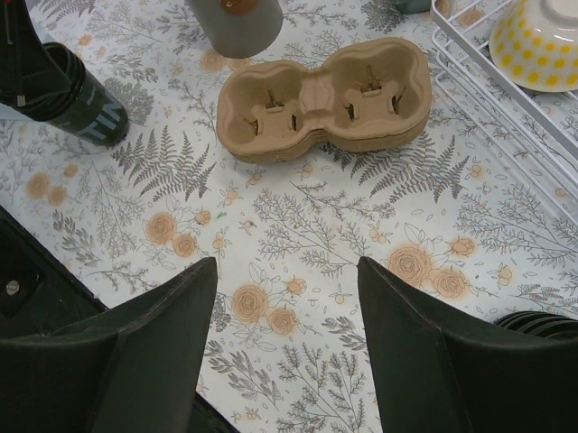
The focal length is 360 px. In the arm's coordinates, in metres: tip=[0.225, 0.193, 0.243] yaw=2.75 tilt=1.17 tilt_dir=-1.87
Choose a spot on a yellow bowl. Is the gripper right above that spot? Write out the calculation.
Yellow bowl: pixel (535, 35)
Going straight down, the gripper lands at: (341, 300)
Error right in the image ≈ 0.197 m
Error up in the image ≈ 0.233 m
Image right, in the arm's axes = (cos(yaw), sin(yaw)) = (cos(2.75), sin(2.75)) = (-0.924, 0.382)
Image up, in the arm's axes = (-sin(yaw), cos(yaw)) = (-0.382, -0.924)
Move = error right × image right + error up × image up = 0.197 × (-0.924, 0.382) + 0.233 × (-0.382, -0.924) = (-0.271, -0.140) m
New position = tip + move = (0.225, 0.193) + (-0.271, -0.140) = (-0.046, 0.053) m
Length of the move = √((-0.271)² + (-0.140)²) = 0.305 m
Lined up (within 0.02 m)? 0.305 ≥ 0.02, so no
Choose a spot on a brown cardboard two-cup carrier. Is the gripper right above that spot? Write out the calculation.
Brown cardboard two-cup carrier: pixel (366, 101)
Going straight down, the gripper lands at: (341, 300)
Error right in the image ≈ 0.040 m
Error up in the image ≈ 0.208 m
Image right, in the arm's axes = (cos(yaw), sin(yaw)) = (cos(2.75), sin(2.75)) = (-0.924, 0.382)
Image up, in the arm's axes = (-sin(yaw), cos(yaw)) = (-0.382, -0.924)
Move = error right × image right + error up × image up = 0.040 × (-0.924, 0.382) + 0.208 × (-0.382, -0.924) = (-0.116, -0.177) m
New position = tip + move = (0.225, 0.193) + (-0.116, -0.177) = (0.109, 0.016) m
Length of the move = √((-0.116)² + (-0.177)²) = 0.212 m
Lined up (within 0.02 m)? 0.212 ≥ 0.02, so no
